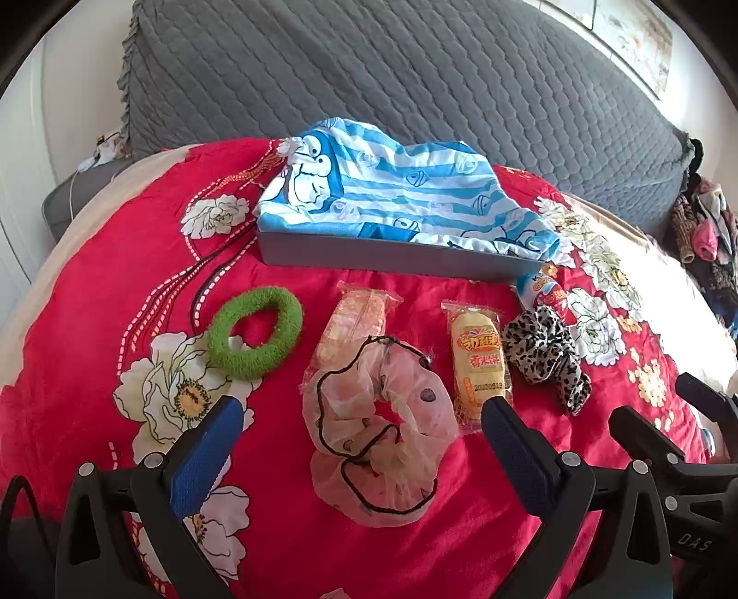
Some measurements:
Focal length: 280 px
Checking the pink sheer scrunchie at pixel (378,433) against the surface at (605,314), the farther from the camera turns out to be the surface at (605,314).
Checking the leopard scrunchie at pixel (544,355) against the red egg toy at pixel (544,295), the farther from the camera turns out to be the red egg toy.
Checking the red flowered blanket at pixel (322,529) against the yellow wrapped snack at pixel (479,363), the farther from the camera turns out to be the yellow wrapped snack.
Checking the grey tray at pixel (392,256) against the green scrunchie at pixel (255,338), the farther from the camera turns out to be the grey tray.
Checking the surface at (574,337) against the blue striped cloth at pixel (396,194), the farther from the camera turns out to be the blue striped cloth at pixel (396,194).
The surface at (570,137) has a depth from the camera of 534 mm.
